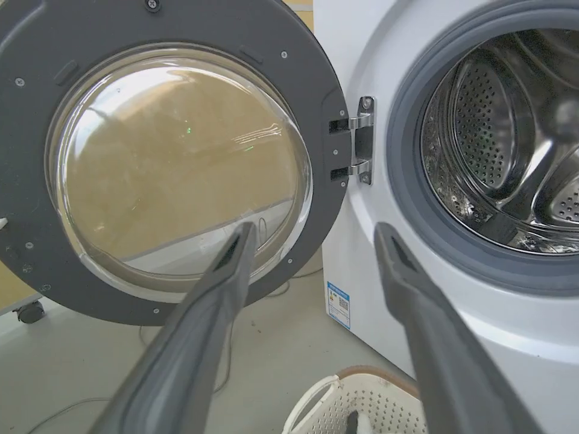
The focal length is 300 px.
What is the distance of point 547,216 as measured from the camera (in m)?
0.614

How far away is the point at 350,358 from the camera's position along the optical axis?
2.219 feet

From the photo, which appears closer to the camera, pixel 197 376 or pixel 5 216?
pixel 197 376

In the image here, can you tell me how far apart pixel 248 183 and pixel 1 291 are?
87.9 cm

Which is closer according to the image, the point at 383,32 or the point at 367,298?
the point at 383,32

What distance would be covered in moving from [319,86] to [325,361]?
58.8 cm

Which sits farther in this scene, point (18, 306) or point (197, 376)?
point (18, 306)

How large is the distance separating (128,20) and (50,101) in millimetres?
113

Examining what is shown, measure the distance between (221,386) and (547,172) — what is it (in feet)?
2.774

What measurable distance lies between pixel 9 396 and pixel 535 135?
1.313 meters

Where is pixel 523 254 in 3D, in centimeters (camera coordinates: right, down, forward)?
(32.5, 5.2, 38.1)

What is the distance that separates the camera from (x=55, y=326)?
873mm

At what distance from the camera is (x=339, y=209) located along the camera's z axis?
48.9 cm

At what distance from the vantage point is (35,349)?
0.803 meters

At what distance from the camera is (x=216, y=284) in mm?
86

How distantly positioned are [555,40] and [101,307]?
0.880 metres

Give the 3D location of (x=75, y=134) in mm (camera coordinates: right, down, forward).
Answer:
(-223, -87, 317)

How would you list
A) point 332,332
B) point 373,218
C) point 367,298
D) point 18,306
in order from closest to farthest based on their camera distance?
point 373,218, point 367,298, point 332,332, point 18,306

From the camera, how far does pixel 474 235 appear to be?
459mm

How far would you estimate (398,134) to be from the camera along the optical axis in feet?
1.397

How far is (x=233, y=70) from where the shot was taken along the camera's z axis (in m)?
0.345

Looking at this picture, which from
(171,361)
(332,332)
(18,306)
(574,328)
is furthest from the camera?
(18,306)

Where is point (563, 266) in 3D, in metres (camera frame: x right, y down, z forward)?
(0.340, 0.061, 0.333)
